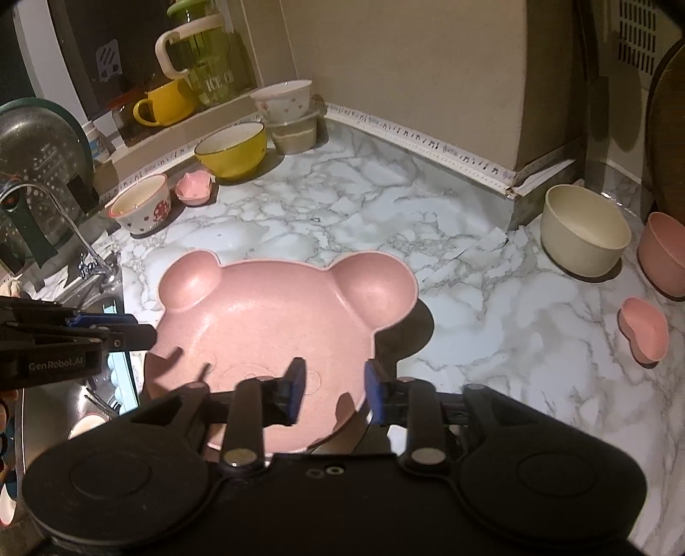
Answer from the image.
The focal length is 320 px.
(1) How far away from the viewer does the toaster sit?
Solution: Not in this picture
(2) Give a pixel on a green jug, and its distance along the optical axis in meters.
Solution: (206, 56), 0.439 m
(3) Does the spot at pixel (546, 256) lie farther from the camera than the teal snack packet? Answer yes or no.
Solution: Not in frame
